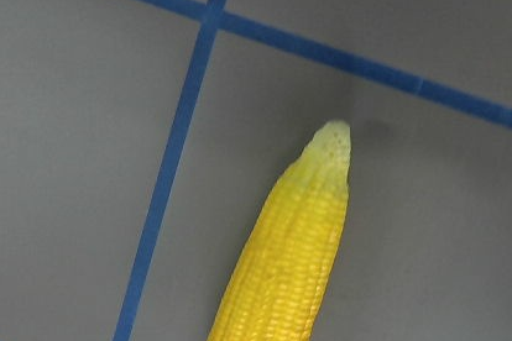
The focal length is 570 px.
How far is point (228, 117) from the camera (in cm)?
31.6
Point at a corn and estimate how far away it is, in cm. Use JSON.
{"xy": [261, 331], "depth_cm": 28.6}
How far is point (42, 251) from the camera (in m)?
0.347
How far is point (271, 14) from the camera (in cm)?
30.3
